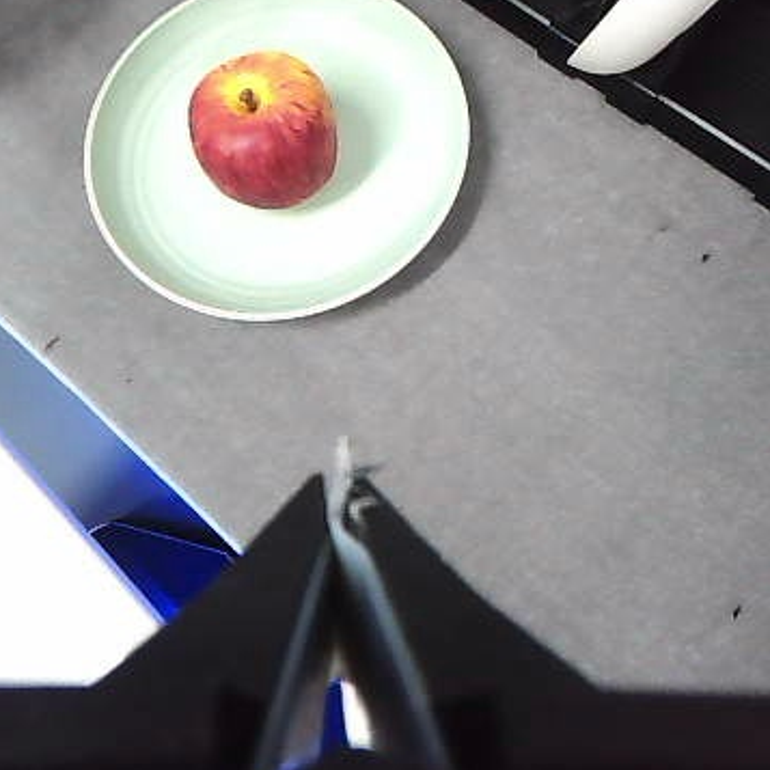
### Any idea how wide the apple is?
6.9 cm

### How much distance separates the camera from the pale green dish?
49.8 cm

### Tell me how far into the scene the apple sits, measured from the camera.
45.0 cm

